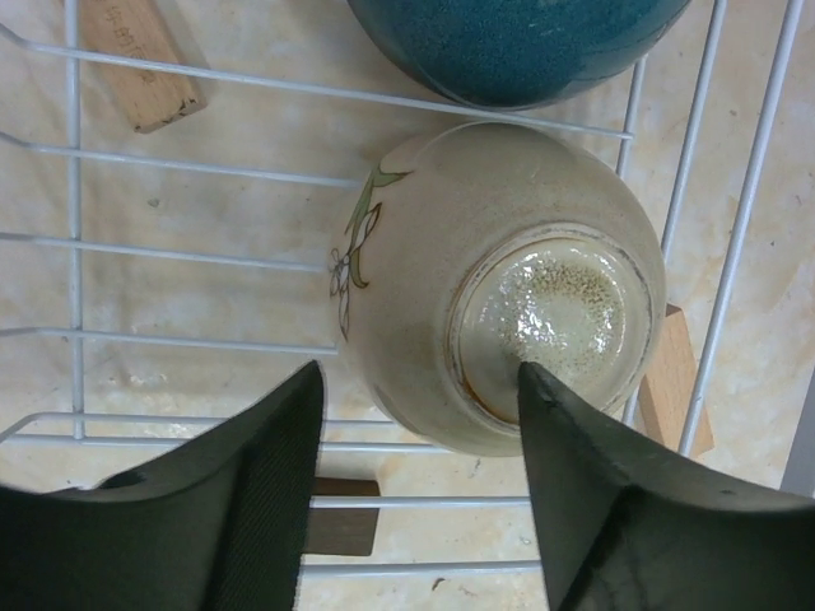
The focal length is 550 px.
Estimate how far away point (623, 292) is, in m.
0.148
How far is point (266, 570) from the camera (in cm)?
9.1
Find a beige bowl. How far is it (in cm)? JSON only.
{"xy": [497, 264], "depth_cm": 13.9}
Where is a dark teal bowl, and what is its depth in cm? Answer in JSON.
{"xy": [508, 54], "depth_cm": 15.0}
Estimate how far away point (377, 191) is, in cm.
16.5
